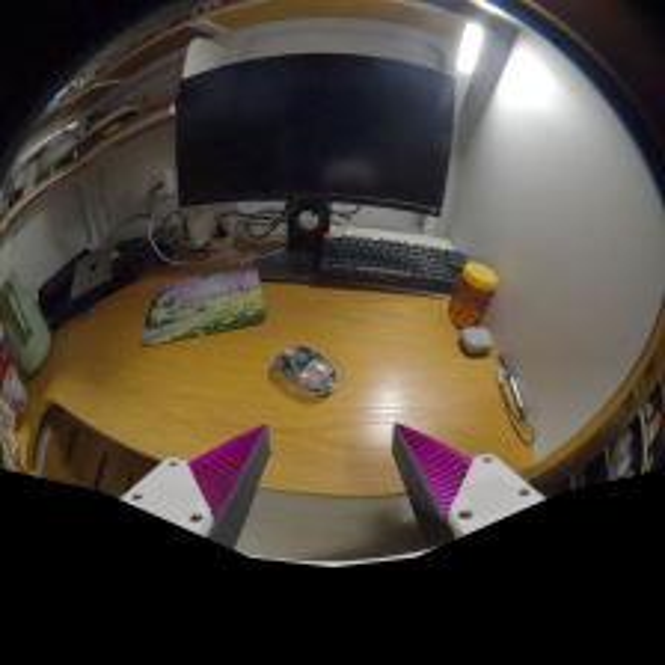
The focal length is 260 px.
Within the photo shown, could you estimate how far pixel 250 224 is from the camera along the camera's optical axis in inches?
26.93

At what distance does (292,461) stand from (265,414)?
0.255 feet

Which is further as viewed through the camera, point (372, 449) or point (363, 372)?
point (363, 372)

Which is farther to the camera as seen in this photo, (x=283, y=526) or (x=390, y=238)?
(x=283, y=526)

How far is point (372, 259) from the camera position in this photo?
0.545 meters

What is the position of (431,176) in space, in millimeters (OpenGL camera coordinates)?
(190, 298, -408)

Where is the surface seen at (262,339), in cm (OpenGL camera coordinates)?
(-12.0, -1.4, -43.5)

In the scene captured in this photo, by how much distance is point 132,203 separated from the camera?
0.648 metres

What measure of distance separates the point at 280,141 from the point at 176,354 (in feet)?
1.409

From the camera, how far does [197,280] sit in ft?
1.817

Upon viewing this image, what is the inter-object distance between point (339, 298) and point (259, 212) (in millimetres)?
416

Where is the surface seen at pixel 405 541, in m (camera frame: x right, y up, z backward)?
(0.298, -0.869, -0.766)

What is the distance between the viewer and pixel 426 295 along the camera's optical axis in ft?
1.807

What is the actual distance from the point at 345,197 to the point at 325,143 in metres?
0.116

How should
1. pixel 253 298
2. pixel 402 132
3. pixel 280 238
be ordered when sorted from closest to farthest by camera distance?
pixel 402 132 < pixel 253 298 < pixel 280 238

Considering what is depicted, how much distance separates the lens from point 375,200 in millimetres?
451

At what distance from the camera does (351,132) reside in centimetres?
36.4

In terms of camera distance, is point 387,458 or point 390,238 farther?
point 390,238

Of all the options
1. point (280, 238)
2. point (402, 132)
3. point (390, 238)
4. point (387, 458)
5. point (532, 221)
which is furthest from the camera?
point (280, 238)

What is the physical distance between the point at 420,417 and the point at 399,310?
0.238 m

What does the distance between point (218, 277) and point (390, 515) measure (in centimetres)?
107.3

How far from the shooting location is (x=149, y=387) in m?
0.336

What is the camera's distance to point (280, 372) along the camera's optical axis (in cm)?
37.7
